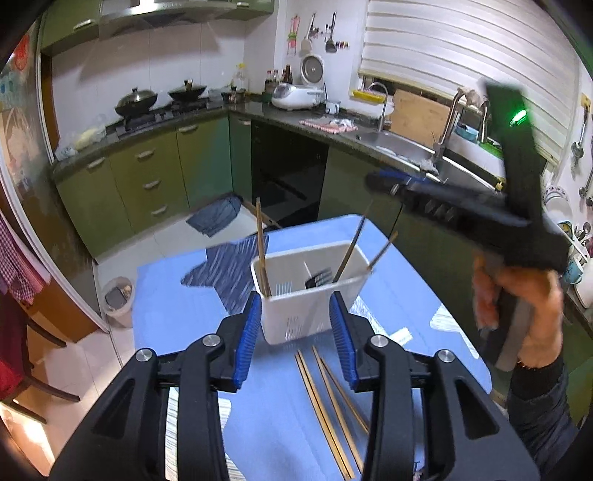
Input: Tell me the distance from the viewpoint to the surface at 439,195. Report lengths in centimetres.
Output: 11.3 centimetres.
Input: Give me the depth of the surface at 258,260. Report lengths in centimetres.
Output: 27.4 centimetres.
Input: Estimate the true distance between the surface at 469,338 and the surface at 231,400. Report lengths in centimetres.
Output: 104.7 centimetres.
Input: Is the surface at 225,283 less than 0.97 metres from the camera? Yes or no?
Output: Yes.
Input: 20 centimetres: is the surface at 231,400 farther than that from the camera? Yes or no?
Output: Yes.
